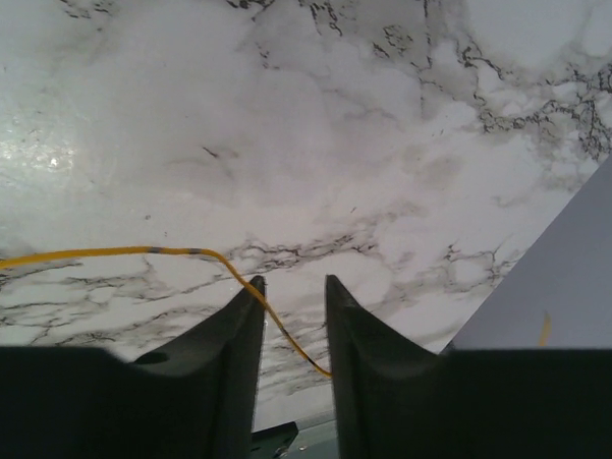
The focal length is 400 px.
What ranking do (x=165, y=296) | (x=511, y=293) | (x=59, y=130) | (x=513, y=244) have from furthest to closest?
1. (x=511, y=293)
2. (x=513, y=244)
3. (x=165, y=296)
4. (x=59, y=130)

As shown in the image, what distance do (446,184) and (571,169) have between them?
103 millimetres

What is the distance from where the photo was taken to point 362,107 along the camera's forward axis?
0.15 m

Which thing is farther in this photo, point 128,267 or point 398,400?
point 128,267

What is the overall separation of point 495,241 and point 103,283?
0.790ft

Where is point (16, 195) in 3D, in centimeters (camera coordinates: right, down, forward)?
(-9.0, -1.0, 12.2)

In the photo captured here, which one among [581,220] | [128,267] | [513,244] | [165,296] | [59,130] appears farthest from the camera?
[581,220]

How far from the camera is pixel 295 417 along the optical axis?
13.79 inches

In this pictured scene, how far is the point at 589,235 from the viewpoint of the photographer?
33.9cm

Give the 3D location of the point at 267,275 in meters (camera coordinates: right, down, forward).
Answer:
(-0.019, 0.023, 0.198)

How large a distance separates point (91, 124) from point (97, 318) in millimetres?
92

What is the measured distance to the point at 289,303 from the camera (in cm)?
22.4

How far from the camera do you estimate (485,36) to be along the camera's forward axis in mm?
153

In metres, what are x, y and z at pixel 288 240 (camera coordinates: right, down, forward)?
(-0.008, 0.005, 0.188)

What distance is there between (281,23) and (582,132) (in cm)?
19.5

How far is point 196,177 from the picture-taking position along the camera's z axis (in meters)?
0.14

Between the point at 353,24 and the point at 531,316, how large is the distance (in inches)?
14.18

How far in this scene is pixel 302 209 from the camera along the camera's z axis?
0.581 ft

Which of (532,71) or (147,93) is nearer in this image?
(147,93)

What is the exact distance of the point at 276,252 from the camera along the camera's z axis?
19.0 centimetres

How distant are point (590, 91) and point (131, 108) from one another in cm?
21.6

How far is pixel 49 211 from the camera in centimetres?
13.0

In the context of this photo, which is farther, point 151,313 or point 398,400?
point 151,313
